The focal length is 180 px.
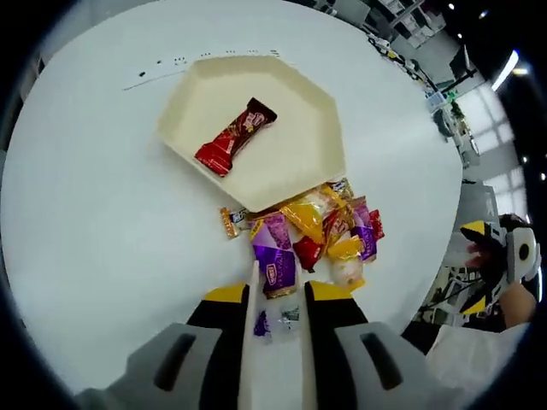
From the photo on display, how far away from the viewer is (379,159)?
27.1 centimetres

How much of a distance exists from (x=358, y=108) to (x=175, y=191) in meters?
0.335

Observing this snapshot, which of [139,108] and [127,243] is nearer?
[127,243]

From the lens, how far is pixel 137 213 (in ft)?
0.430

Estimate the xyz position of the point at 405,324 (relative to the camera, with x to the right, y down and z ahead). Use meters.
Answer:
(0.260, 0.242, 0.232)

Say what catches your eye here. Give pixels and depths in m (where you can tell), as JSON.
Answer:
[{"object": "cream hexagonal container", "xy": [192, 98], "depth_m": 0.165}, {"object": "small clear packet", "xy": [278, 319]}, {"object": "purple wrapped snack", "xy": [274, 265], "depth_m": 0.152}]

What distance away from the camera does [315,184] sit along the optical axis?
0.551ft

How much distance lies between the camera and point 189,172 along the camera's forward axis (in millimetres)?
158

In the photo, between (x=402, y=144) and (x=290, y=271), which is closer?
(x=290, y=271)

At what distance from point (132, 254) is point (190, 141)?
0.123 metres

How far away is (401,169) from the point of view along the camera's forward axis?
0.297 meters

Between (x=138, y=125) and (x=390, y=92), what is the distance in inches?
24.60

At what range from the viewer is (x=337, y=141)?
201 mm

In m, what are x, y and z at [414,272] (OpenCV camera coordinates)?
(0.269, 0.133, 0.260)

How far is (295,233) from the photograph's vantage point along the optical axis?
18.2 centimetres

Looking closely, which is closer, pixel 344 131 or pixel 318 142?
pixel 318 142

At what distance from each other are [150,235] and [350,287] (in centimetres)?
22.4

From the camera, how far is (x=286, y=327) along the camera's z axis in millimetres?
156
